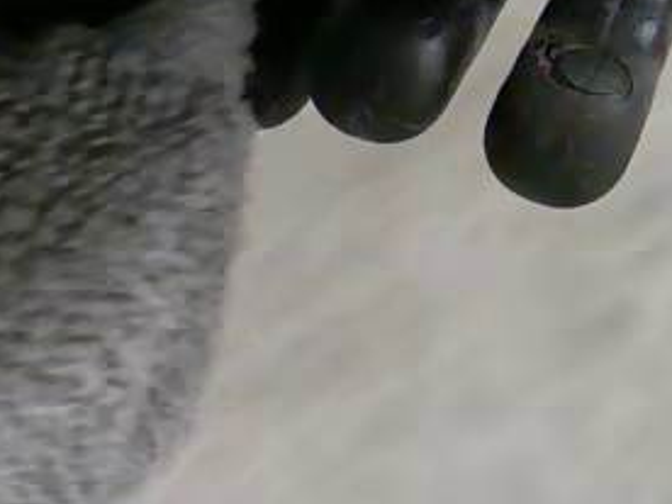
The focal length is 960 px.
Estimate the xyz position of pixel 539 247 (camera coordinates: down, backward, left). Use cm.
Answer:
(-0.4, -66.2, -13.6)

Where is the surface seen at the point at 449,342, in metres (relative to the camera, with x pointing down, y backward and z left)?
(0.061, -0.667, -0.076)

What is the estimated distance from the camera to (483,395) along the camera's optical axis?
0.66m

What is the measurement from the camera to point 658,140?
654 millimetres

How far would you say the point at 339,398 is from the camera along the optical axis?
67.5 centimetres

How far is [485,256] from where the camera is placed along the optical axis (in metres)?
0.67

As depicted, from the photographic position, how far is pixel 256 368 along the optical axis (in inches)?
27.07

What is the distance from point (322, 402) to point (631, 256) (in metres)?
0.23

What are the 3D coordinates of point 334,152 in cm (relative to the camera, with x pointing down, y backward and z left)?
(-7.2, -69.1, 0.2)

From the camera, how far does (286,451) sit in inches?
26.70

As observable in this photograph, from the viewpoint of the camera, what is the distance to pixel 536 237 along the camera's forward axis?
66.3 cm

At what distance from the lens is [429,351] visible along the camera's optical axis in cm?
66.8

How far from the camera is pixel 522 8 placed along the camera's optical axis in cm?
67.6
